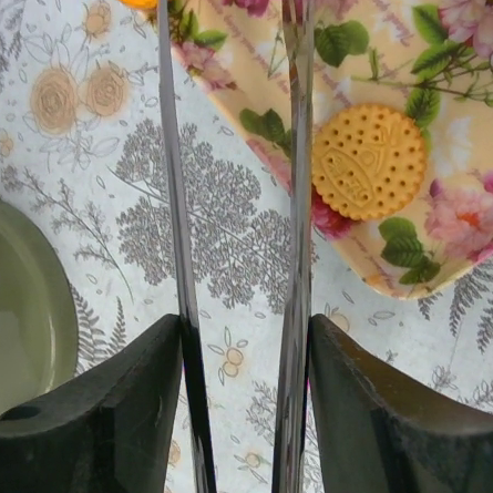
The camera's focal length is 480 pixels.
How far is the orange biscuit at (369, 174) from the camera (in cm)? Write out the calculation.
Physical size ≈ 4.6 cm
Endpoints: (369, 104), (369, 218)
Size in pixels = 218 - 104 = 114 px
Depth = focal length * physical size / size in pixels = 480 * 4.6 / 114 = 19.4 cm
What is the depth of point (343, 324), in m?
0.227
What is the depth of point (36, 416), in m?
0.072
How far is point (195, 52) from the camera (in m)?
0.231
